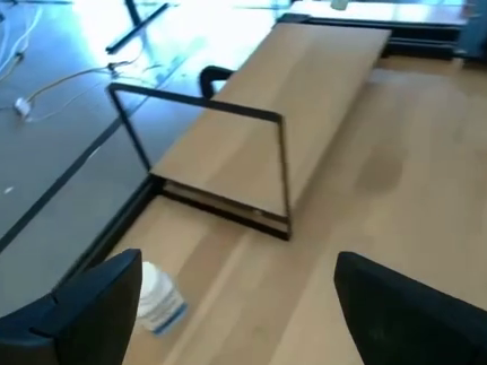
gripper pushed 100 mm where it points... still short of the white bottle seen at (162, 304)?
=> yes
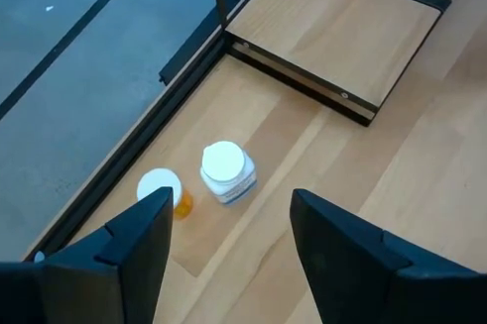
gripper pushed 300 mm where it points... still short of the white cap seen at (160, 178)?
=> no
